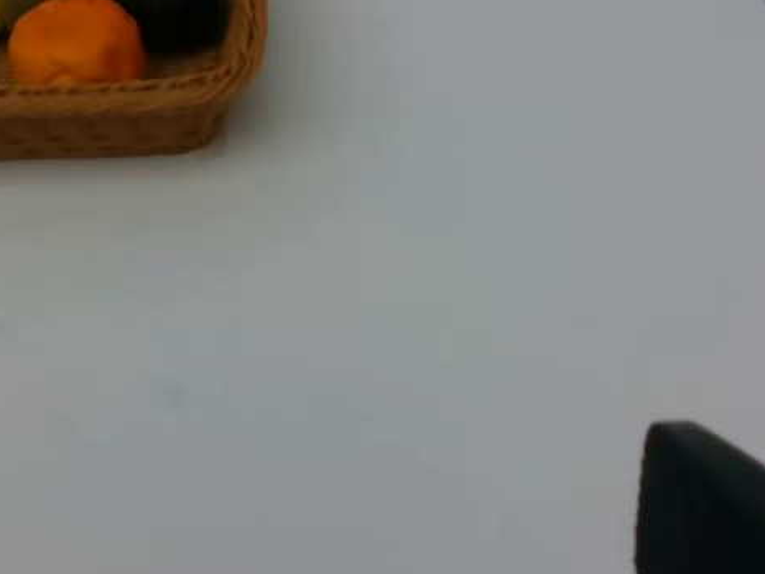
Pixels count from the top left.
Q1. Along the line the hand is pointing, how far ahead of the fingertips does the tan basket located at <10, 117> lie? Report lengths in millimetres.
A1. approx. 384 mm

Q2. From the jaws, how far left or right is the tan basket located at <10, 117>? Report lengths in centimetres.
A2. left: 12.4 cm

